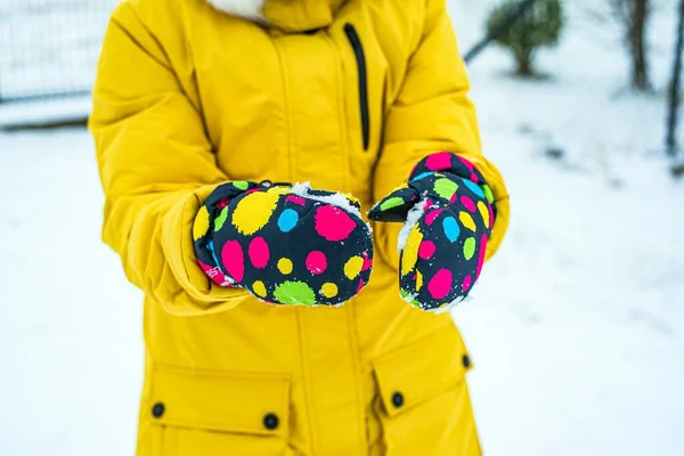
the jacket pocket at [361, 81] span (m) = 0.160
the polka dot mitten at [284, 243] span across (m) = 0.124
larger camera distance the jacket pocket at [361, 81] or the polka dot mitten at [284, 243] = jacket pocket
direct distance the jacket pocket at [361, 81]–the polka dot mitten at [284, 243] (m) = 0.352
